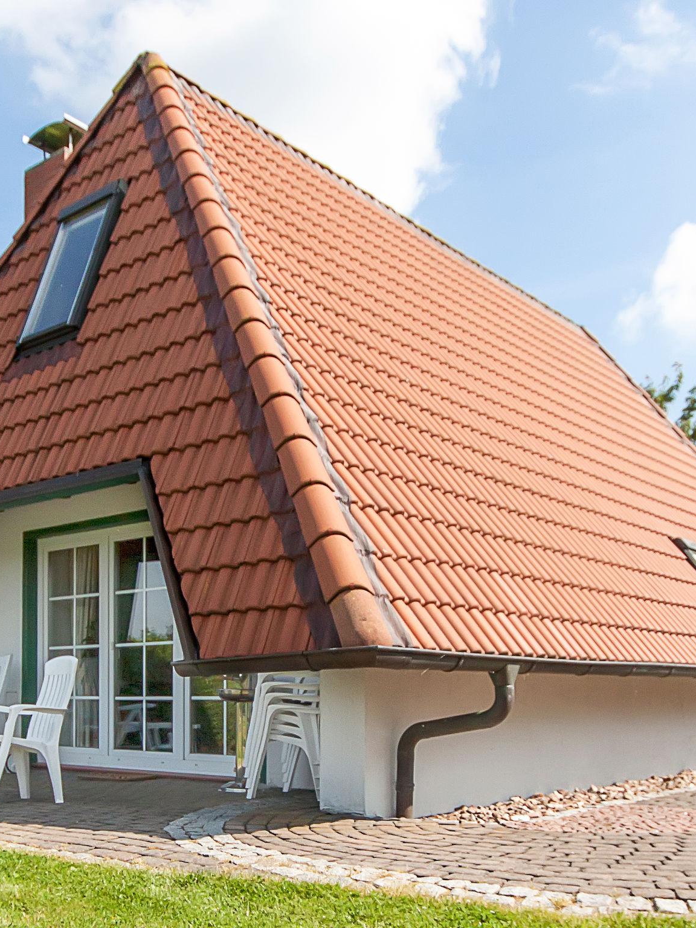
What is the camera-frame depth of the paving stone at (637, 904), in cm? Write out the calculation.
Opposite edges: (616, 902), (653, 904)
Physical size across the view ≈ 15.2 cm
Apparent size = √((653 - 616)² + (904 - 902)²) = 37 px
Focal length ≈ 1040 px
Depth = focal length · physical size / apparent size = 1040 · 15.2 / 37 = 427.2 cm
